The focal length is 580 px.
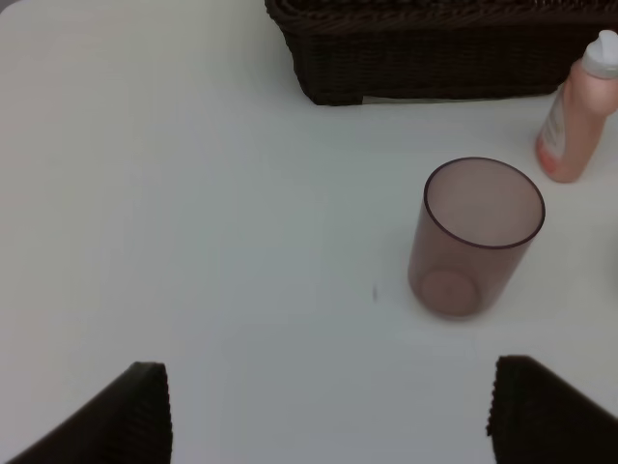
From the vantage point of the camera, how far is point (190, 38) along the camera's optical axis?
583 millimetres

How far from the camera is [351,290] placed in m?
0.42

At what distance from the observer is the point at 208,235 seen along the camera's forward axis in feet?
1.46

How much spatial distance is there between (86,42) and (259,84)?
18.1 centimetres

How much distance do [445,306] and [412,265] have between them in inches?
1.37

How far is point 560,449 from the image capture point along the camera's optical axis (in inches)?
3.68

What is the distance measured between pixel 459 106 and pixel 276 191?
191 millimetres

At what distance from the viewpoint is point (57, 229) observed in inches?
17.52

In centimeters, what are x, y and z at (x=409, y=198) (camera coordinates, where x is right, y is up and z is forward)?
(7.7, 3.0, 46.8)

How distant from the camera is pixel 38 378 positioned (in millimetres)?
376

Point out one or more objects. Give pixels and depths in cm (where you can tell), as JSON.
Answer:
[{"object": "dark basket", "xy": [435, 53], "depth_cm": 47.9}, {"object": "mauve cup", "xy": [477, 237]}, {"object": "pink bottle", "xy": [577, 121], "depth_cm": 43.2}]

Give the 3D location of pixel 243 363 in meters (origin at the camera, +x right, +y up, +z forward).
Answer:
(-0.046, -0.083, 0.384)

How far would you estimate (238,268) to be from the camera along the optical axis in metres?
0.43

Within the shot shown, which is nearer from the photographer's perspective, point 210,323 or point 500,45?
point 210,323

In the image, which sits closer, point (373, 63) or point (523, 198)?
point (523, 198)

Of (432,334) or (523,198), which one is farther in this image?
(432,334)

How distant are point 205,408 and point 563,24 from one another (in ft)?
1.27

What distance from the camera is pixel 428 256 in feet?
1.18
